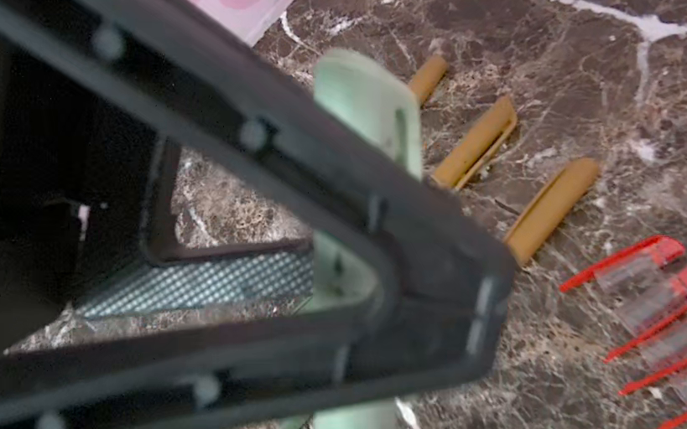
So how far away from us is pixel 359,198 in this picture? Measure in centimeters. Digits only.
6.2
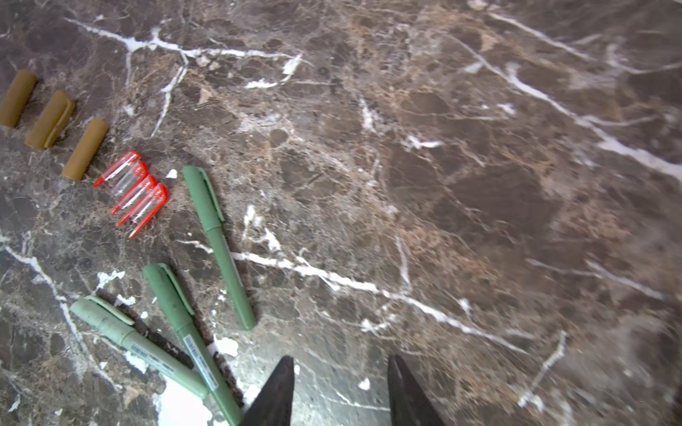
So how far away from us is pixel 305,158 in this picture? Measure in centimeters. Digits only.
20.3
